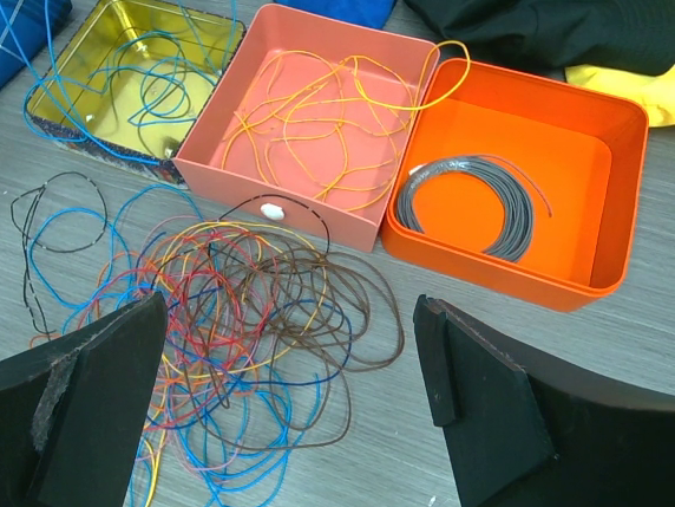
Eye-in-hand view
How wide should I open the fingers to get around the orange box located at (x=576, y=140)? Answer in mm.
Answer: 196
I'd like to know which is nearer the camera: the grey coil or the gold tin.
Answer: grey coil
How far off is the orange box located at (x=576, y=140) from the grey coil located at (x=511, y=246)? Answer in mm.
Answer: 138
